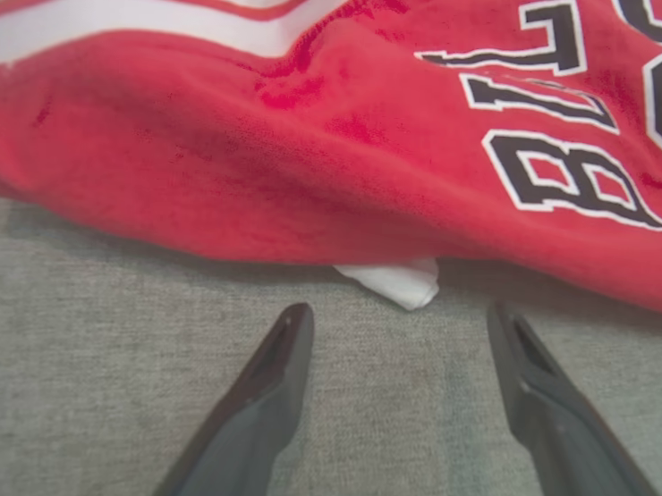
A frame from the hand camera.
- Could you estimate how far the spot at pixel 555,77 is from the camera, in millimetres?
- approximately 147 mm
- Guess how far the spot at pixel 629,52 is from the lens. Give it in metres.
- approximately 0.141 m
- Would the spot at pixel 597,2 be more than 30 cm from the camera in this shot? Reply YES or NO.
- NO
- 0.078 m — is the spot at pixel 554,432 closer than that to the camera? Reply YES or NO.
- YES
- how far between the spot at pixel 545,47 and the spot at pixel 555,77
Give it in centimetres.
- approximately 1.1 cm
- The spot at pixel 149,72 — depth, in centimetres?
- approximately 10.0 cm
